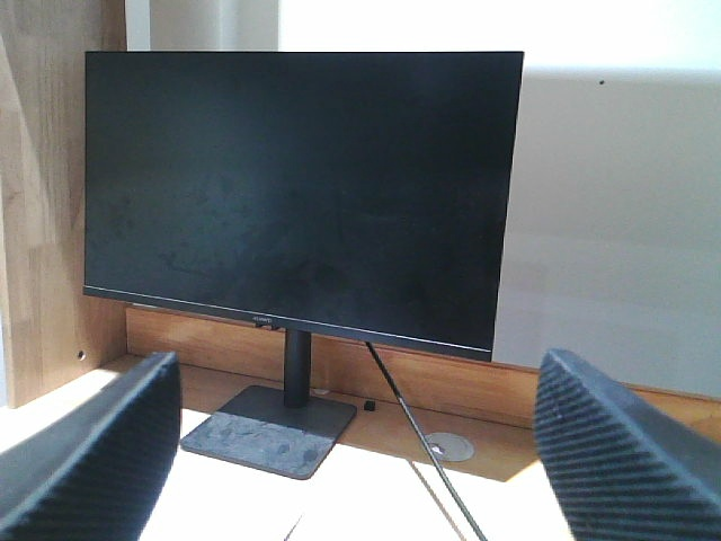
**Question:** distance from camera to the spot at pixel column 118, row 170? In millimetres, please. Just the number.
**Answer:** 734

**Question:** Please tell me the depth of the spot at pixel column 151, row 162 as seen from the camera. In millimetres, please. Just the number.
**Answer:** 709

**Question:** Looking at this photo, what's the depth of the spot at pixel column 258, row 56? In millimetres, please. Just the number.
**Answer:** 641

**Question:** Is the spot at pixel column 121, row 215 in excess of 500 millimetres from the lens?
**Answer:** yes

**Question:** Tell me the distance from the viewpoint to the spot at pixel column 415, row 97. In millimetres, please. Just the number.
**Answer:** 578

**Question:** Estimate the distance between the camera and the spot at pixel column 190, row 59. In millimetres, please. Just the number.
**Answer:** 663

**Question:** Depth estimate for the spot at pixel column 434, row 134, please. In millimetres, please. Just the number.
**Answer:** 577

